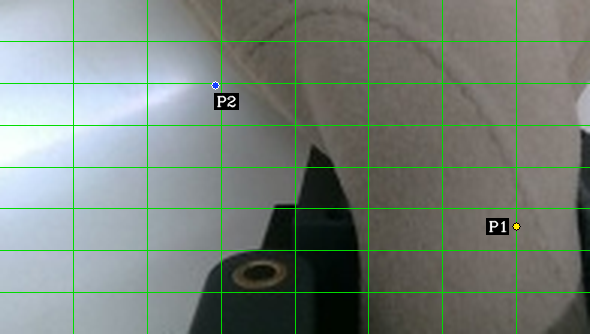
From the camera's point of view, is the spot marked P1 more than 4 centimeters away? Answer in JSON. {"value": true}
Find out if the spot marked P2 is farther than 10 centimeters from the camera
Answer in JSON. {"value": true}
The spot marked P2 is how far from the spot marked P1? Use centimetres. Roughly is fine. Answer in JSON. {"value_cm": 10}
